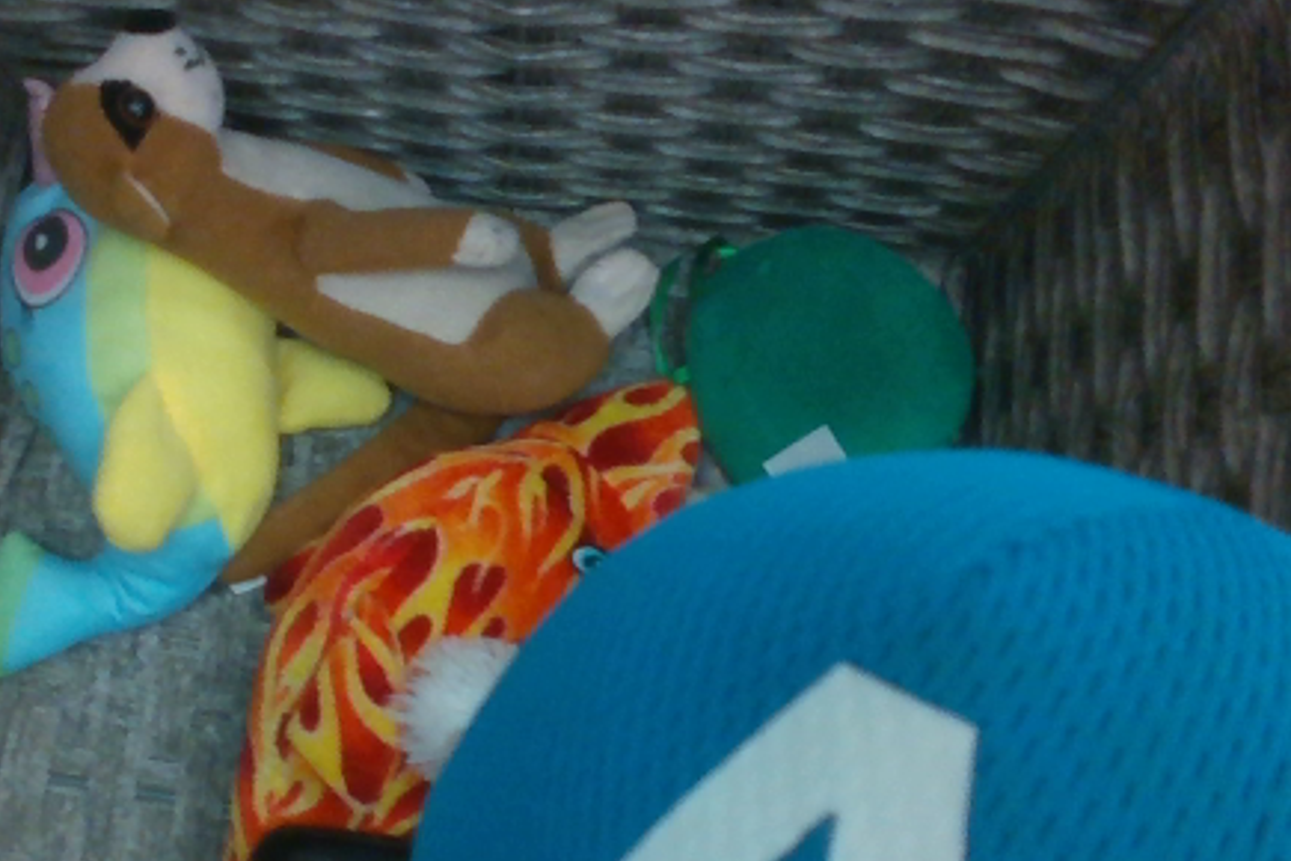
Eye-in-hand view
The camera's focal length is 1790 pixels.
To increase the gap between the green disc and the brown dog plush seen at [307, 236] by moving only the green disc, do I sweep it left or right in the image? Answer: Right.
If x-coordinates increased from the right edge toward the left edge, would the yellow-blue fish plush seen at [146, 426] have a higher x-coordinate than the green disc? Answer: Yes.
To move the yellow-blue fish plush seen at [146, 426] toward the frame edge it is already nearest, should the wrist yaw right or left? Answer: Right.
Measuring x from the photo's centre, increasing to the left, is the brown dog plush seen at [307, 236]'s horizontal error negative or positive? Answer: Positive.
